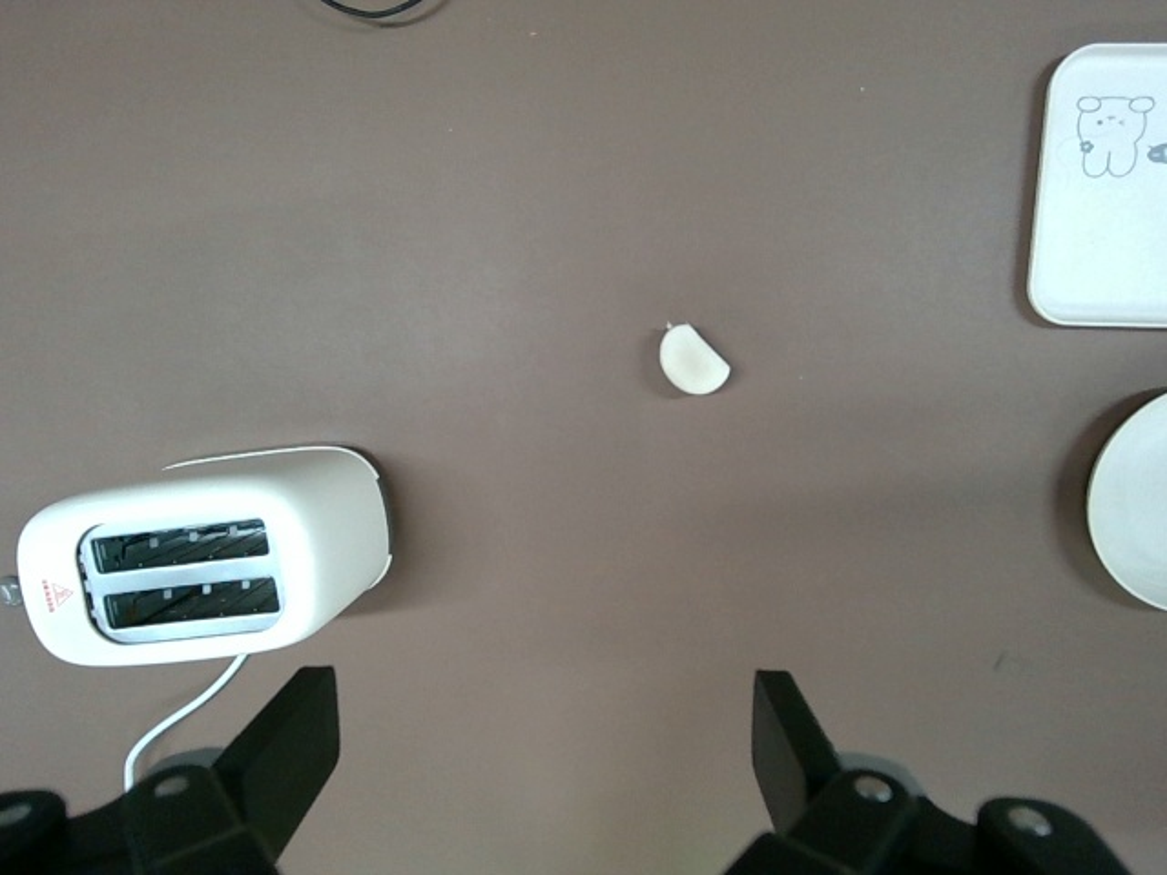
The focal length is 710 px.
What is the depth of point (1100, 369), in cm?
59.4
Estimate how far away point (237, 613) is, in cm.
53.1
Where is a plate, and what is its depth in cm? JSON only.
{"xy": [1100, 217], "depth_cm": 57.4}
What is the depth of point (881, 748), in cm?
64.4
